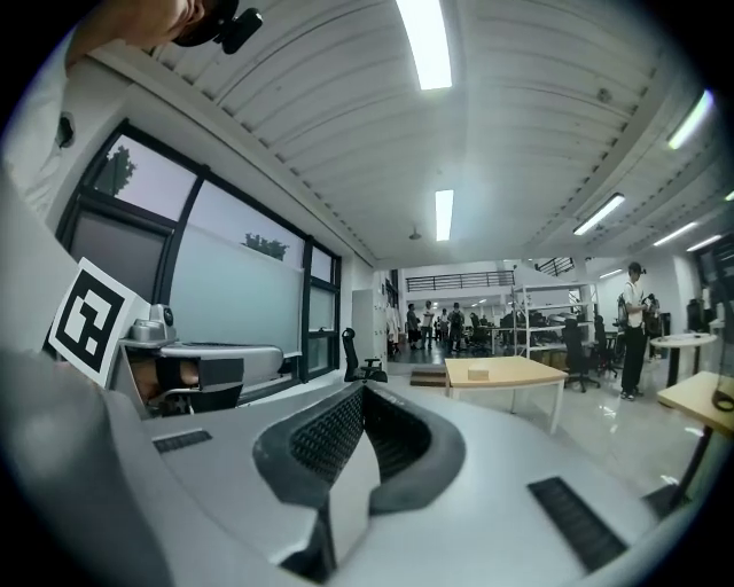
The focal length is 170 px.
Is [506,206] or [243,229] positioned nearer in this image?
[243,229]

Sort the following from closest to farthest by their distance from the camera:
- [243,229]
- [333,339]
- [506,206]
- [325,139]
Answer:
[325,139]
[243,229]
[506,206]
[333,339]

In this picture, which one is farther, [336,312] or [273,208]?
[336,312]

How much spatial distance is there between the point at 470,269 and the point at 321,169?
229.82 inches

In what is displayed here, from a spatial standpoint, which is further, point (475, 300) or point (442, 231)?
point (475, 300)

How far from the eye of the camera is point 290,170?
1.563 meters

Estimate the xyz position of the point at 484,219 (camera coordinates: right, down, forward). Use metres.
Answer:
(1.901, -1.221, 2.366)

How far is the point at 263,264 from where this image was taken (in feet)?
5.996

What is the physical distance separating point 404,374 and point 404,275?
138.53 inches

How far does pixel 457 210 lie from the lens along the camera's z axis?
2247 millimetres

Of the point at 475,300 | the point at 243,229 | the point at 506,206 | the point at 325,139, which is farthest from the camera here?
the point at 475,300

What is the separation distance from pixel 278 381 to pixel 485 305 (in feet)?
20.594

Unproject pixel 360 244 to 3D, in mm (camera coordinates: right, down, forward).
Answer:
(-127, -1006, 3395)

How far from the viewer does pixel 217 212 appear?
127.7cm

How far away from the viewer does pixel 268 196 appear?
160.9 cm

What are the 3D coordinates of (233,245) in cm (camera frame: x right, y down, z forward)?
(-135.7, -49.9, 147.5)

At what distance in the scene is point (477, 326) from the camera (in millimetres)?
4465

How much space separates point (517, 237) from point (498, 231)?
0.621 meters

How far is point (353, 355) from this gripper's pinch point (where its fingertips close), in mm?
2379

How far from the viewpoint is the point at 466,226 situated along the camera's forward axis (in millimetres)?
2628

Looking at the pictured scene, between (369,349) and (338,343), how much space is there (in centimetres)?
59.4

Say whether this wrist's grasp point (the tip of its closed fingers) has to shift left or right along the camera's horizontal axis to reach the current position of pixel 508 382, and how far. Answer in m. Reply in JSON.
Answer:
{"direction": "right", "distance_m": 1.047}

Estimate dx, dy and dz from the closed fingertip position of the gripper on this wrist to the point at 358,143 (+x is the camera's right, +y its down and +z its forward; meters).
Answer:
(-0.073, -1.463, 1.209)

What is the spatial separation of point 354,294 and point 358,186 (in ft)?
5.762

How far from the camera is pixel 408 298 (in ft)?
19.444

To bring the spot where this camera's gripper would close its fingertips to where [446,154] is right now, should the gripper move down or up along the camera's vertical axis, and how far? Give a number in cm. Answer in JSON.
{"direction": "up", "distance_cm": 145.3}

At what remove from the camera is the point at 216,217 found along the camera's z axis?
4.177 ft
